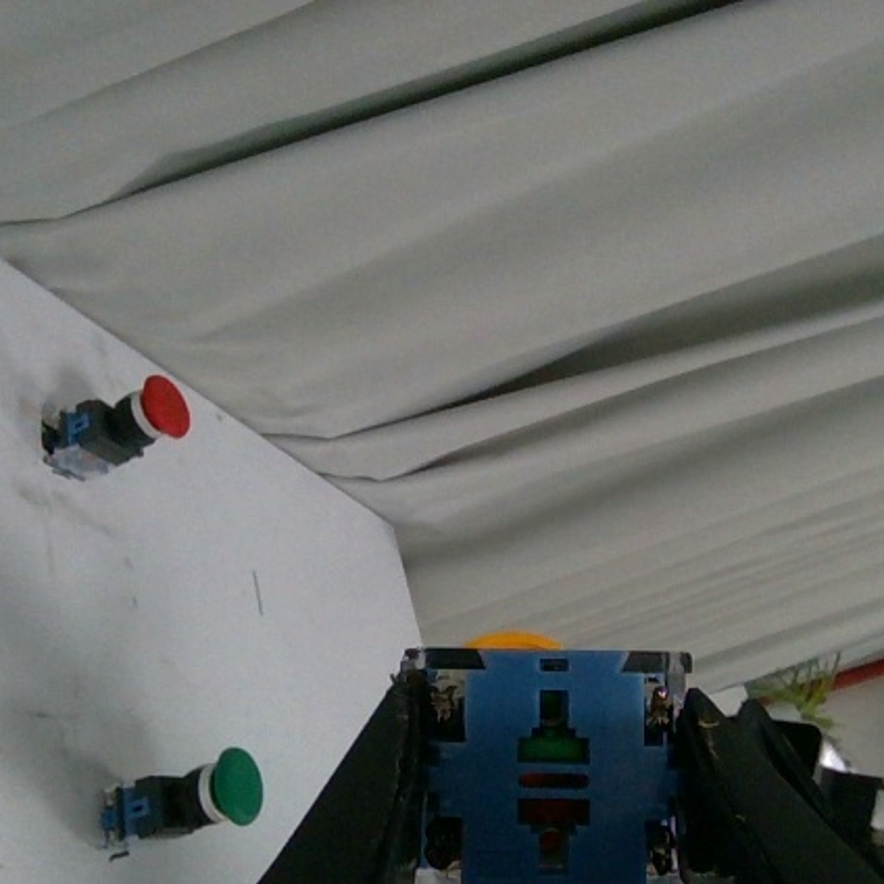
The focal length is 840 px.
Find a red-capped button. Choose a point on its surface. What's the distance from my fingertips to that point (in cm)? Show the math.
Where the fingertips would meet: at (533, 687), depth ≈ 10.2 cm
Red-capped button: at (165, 411), depth ≈ 46.0 cm
Forward = object depth − fingertip depth = 46.0 − 10.2 = 35.8 cm
Right of the fingertips ≈ -17.2 cm
Down from the fingertips ≈ -7.7 cm
Total distance = √(forward² + right² + down²) = √(35.8² + (-17.2)² + (-7.7)²) = 40.5 cm
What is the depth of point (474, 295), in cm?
58.9
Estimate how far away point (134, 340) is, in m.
0.572
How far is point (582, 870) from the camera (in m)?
0.091
